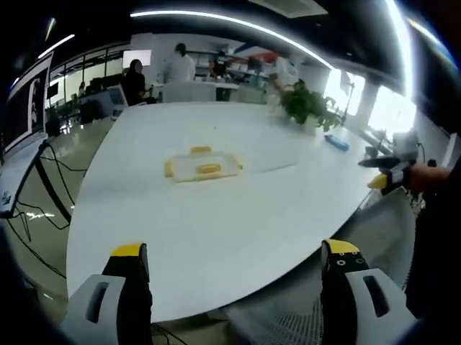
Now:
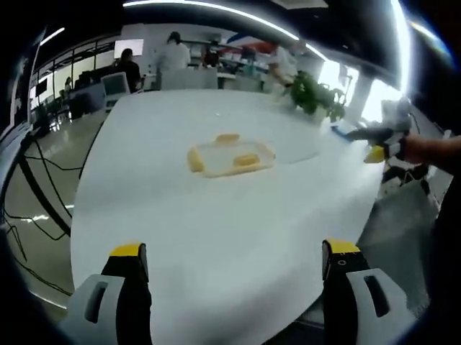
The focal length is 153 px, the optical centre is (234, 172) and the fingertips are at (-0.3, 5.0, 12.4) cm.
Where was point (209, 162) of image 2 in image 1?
[180, 169]
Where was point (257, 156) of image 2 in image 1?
[219, 165]
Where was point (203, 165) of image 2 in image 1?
[173, 172]
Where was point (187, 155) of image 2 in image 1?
[165, 163]
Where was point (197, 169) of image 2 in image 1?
[168, 175]
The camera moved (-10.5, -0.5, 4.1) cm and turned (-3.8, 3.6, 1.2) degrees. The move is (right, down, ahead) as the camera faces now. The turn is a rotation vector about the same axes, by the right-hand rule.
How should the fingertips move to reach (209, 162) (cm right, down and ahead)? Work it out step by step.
Same point in image 1: (180, 169)
Lens distortion: too large to triangulate
Depth by eye ≈ 31.2 cm
Right of the camera = (x − centre x) × depth ÷ focal length = (209 − 234) × 31.2 ÷ 153 = -5.1 cm
Down from the camera = (y − centre y) × depth ÷ focal length = (162 − 172) × 31.2 ÷ 153 = -2.0 cm
Offset = (right, down, depth) − fingertips = (-5.1, -2.0, 31.2) − (-0.3, 5.0, 12.4) = (-4.8, -7.0, 18.8) cm
Between the fingers? no
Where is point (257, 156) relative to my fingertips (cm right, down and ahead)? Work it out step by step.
Same point in image 1: (219, 165)
Lens distortion: small
Without the rotation = (219, 165) rotated by (3.8, -3.6, -1.2) degrees = (209, 155)
Disparity in x = 209 − 257 = -48 px
Pixels from centre = 209 − 234 = -25 px
Depth = (focal length × move right − pixels from centre × move ahead) ÷ disparity = (153 × (-10.5) − (-25) × 4.1) ÷ (-48) = (-1606.5 − (-102.5)) ÷ (-48) = -1504 ÷ (-48) = 31.3 cm
Right of the camera = (x − centre x) × depth ÷ focal length = (257 − 234) × 31.3 ÷ 153 = 4.7 cm
Down from the camera = (y − centre y) × depth ÷ focal length = (156 − 172) × 31.3 ÷ 153 = -3.3 cm
Offset = (right, down, depth) − fingertips = (4.7, -3.3, 31.3) − (-0.3, 5.0, 12.4) = (5.0, -8.3, 18.9) cm
Between the fingers? no
